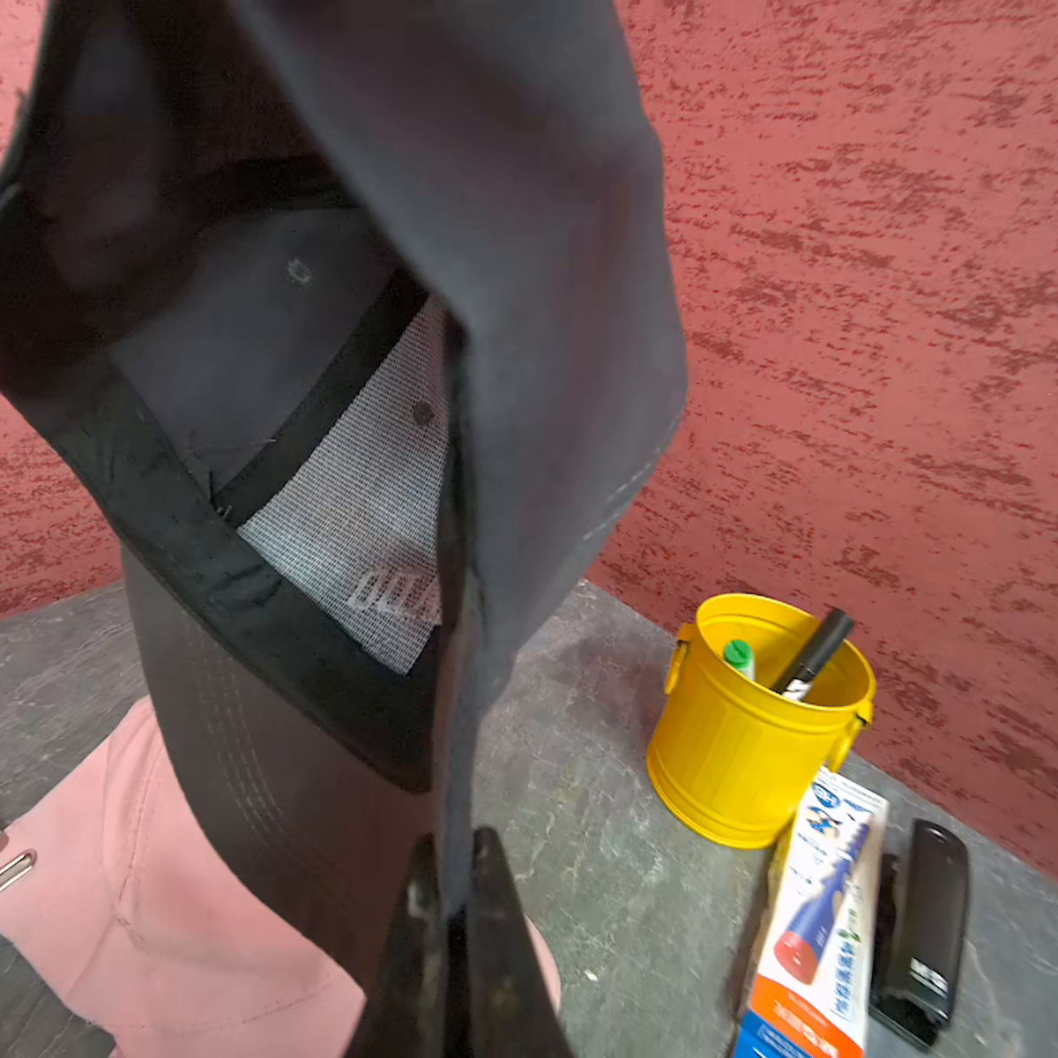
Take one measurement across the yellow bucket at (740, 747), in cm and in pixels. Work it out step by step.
Actual span ~ 14.6 cm
Edge pixels: (678, 817), (815, 618)
Apparent span = sqrt((815 - 678)**2 + (817 - 618)**2) = 242 px
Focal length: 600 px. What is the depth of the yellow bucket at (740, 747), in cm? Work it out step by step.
Depth = focal length * actual span / apparent span = 600 * 14.6 / 242 = 36.2 cm
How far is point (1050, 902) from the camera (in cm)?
36.1
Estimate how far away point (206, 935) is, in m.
0.245
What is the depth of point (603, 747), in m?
0.419
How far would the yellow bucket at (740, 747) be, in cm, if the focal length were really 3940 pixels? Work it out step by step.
Depth = focal length * actual span / apparent span = 3940 * 14.6 / 242 = 237.7 cm
